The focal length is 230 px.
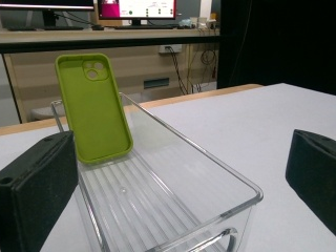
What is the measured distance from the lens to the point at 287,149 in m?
0.340

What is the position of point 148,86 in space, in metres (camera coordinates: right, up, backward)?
(-0.147, 0.295, -1.702)

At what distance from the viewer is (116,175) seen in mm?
268

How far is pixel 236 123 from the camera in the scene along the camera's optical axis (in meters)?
0.426

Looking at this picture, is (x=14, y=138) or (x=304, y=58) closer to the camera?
(x=14, y=138)

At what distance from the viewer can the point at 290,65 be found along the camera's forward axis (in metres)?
1.415

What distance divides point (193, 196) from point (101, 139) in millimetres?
151

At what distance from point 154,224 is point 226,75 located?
5.177ft

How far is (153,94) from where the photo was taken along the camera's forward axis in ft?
5.728

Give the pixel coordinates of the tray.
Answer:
(244,197)

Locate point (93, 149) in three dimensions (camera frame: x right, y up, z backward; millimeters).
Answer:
(-98, -31, -291)

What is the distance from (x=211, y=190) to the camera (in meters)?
0.185

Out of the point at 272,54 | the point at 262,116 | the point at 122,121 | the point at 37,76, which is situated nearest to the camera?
the point at 122,121

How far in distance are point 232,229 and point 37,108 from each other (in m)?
1.487

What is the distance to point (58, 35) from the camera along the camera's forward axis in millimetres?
1267

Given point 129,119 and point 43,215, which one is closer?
point 43,215

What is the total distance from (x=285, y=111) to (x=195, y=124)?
20.6cm

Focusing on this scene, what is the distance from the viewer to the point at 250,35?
59.39 inches
